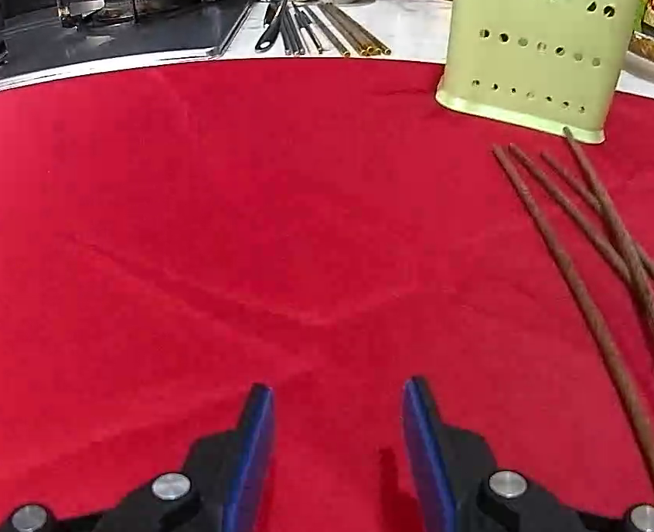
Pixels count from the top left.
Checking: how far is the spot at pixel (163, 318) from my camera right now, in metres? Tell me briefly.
That's 0.195 m.
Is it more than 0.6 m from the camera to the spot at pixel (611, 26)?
no
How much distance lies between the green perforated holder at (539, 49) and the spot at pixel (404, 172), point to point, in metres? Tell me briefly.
0.150 m or so.
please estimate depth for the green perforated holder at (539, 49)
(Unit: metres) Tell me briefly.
About 0.297 m from the camera.
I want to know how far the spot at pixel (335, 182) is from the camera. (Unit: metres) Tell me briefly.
The spot at pixel (335, 182) sits about 0.268 m away.
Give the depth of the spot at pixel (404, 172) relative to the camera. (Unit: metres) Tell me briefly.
I'd estimate 0.279 m.
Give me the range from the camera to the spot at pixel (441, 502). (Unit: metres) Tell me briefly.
Around 0.072 m.
